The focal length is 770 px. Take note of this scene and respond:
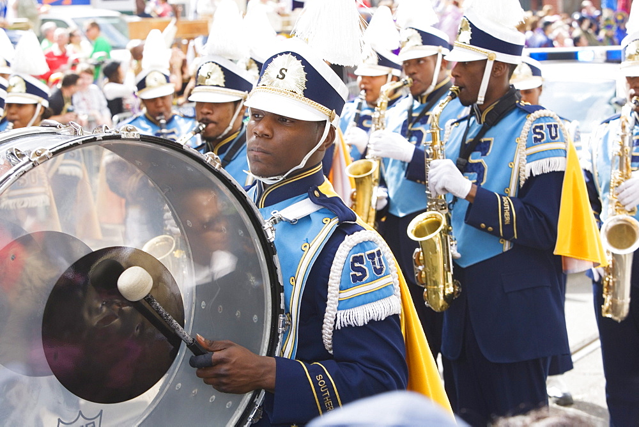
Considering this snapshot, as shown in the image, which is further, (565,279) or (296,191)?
(565,279)

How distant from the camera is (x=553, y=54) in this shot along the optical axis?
28.8 ft

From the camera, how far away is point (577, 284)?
7.25 metres

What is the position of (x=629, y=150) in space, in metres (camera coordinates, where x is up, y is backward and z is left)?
(0.32, -3.91, -1.57)

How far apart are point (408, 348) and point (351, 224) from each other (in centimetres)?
38

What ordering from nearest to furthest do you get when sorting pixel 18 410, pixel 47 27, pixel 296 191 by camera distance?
1. pixel 18 410
2. pixel 296 191
3. pixel 47 27

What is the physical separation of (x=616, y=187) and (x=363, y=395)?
2435 mm

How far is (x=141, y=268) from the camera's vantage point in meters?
1.78

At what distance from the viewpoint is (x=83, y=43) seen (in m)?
10.9

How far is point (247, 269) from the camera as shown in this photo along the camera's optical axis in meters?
2.01

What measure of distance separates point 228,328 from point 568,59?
300 inches

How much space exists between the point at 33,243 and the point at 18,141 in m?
0.25

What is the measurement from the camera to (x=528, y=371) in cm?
336

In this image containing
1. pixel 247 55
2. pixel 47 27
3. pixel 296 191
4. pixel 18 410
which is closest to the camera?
pixel 18 410

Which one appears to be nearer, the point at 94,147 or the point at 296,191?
the point at 94,147

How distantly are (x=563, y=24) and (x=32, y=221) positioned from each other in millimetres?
13456

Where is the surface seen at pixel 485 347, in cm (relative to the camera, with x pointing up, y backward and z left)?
(-58, -338, -72)

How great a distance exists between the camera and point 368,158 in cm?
482

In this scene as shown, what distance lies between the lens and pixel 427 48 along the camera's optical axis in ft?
16.6

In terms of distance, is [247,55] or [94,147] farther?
[247,55]

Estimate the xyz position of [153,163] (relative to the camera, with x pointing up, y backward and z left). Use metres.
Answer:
(0.12, -1.90, 0.41)

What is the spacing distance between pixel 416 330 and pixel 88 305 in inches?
35.5

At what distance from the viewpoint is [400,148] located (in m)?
4.13
